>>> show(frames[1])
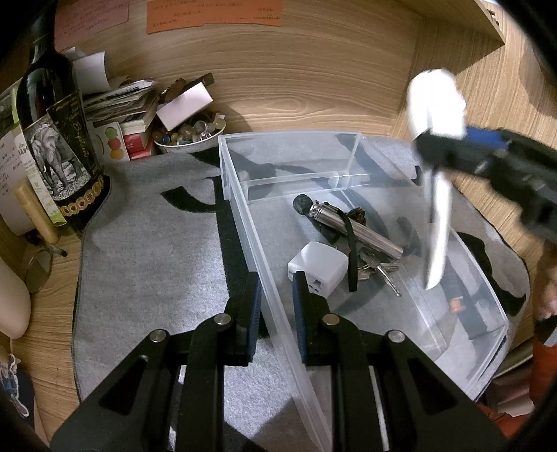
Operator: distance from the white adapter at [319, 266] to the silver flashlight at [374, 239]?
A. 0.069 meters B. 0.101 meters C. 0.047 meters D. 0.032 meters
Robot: A
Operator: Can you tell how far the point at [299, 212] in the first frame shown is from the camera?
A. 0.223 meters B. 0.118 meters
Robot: A
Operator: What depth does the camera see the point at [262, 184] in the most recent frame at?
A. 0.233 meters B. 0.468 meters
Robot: A
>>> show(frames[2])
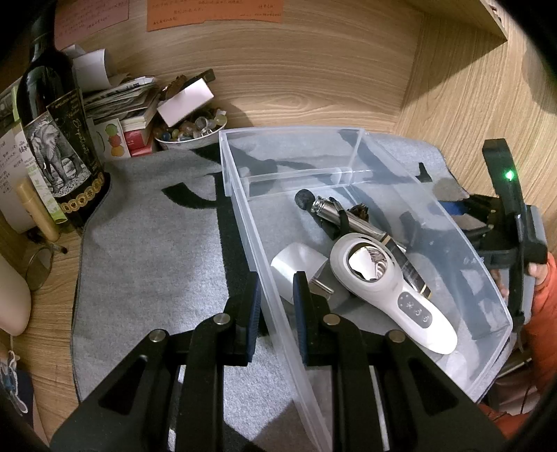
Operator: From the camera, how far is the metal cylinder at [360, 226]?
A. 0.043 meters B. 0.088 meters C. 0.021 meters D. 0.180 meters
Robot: D
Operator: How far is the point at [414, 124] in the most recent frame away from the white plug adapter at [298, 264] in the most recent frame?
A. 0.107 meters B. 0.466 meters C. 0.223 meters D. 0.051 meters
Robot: B
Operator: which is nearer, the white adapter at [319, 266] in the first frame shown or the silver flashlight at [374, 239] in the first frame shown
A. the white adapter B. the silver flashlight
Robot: A
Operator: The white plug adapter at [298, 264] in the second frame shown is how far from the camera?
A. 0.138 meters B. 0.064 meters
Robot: A
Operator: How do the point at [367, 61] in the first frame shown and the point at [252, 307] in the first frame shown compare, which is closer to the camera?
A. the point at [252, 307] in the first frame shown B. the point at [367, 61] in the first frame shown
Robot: A
